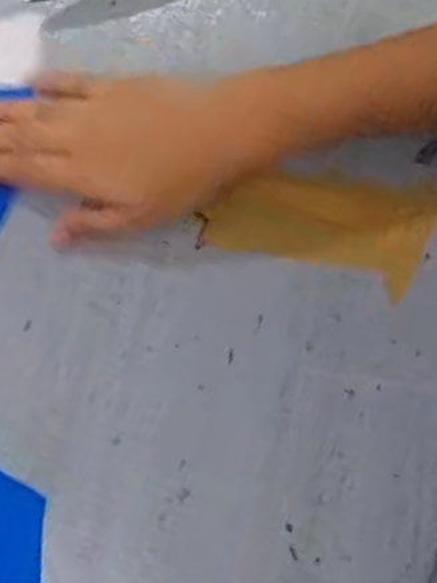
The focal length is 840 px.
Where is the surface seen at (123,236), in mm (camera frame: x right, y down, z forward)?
(-50, -30, 455)

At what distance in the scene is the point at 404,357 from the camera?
17.36 inches

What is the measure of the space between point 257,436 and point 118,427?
71mm

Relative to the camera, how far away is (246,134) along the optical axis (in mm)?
405

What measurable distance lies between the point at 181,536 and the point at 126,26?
0.276 metres

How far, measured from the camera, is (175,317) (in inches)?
17.89

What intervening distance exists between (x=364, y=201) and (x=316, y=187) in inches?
1.06

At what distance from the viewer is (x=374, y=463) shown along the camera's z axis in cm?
43.9

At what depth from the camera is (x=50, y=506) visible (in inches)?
17.89

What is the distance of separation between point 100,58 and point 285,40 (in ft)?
0.356

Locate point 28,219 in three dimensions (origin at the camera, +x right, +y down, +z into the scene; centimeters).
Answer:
(-10.3, -4.0, 46.6)

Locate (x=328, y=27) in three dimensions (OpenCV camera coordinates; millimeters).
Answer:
(64, -154, 475)

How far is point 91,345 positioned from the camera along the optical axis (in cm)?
46.0

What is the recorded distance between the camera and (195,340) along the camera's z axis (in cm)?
45.2

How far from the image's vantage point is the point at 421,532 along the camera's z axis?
43.4cm

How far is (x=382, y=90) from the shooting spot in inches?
15.61

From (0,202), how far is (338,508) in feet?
0.782
